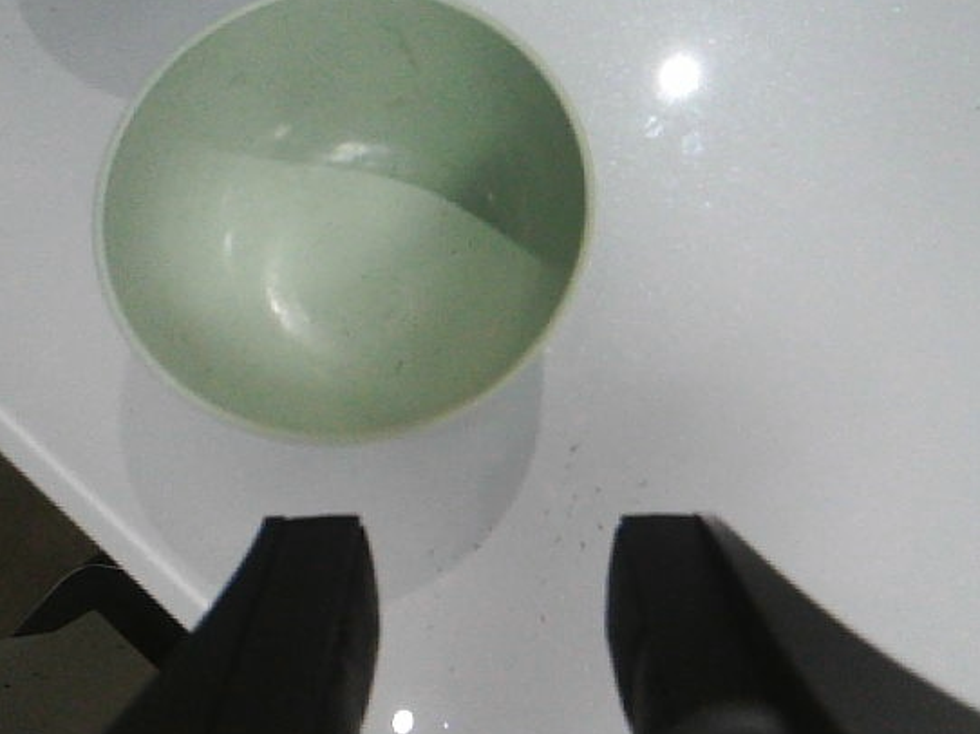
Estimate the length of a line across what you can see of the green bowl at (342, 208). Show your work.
Real size ≈ 12.7 cm
Opposite edges: (98, 212), (586, 212)
Apparent size = 586 − 98 = 488 px
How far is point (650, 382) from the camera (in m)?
0.275
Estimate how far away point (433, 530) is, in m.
0.268
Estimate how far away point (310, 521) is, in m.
0.107
